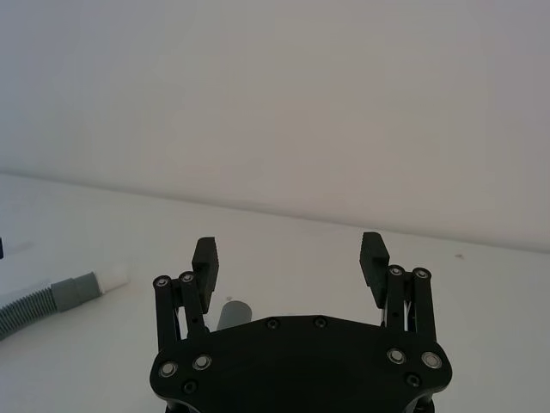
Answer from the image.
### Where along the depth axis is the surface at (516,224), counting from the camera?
About 0.430 m

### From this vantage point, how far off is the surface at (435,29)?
About 0.345 m

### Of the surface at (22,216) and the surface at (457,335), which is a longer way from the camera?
The surface at (22,216)

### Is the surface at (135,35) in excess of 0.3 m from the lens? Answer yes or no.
Yes

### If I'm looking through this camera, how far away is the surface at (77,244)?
About 0.425 m

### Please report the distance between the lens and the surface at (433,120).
About 0.390 m

